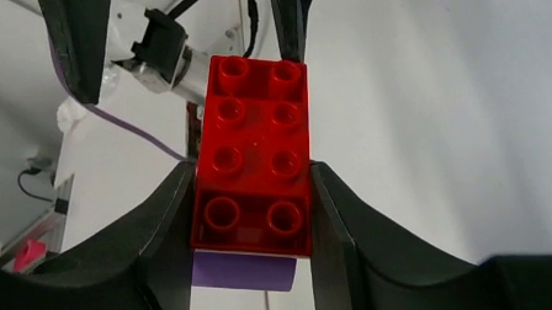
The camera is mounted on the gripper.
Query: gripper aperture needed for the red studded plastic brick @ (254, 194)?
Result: It measures about 3.0 cm.
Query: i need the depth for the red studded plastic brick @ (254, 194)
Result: About 12.8 cm.
